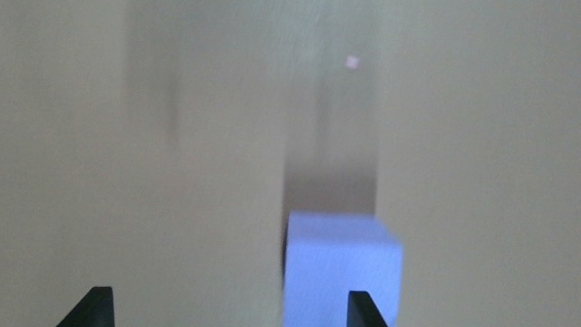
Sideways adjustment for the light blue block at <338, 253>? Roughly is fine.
5 centimeters right

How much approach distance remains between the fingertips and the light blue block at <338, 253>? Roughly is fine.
4 centimeters

